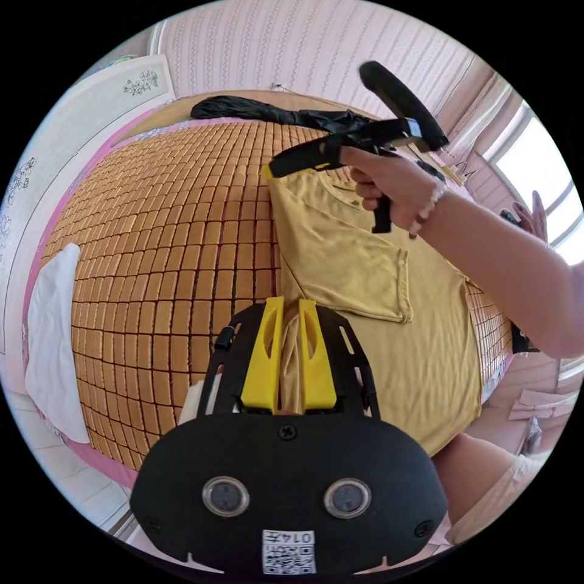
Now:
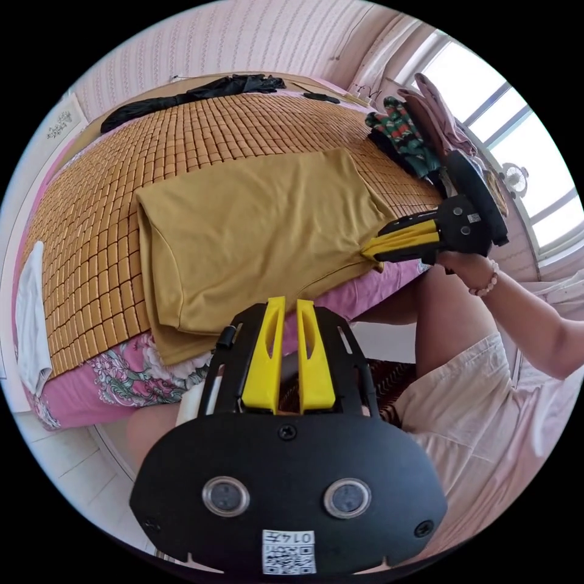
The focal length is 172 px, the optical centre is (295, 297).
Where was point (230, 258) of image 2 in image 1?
hidden
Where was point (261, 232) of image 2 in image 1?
[407, 398]
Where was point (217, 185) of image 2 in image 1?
[380, 318]
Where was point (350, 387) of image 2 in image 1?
on the gripper
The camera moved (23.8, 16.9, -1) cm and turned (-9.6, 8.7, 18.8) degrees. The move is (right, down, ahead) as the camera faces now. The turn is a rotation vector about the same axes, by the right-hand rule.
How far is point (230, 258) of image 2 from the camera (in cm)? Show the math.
Same point in image 1: hidden, so can't triangulate
Estimated depth ≈ 24.9 cm
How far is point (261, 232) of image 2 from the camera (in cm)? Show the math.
Same point in image 1: (407, 398)
Lens distortion: too large to triangulate
Estimated depth ≈ 26.9 cm
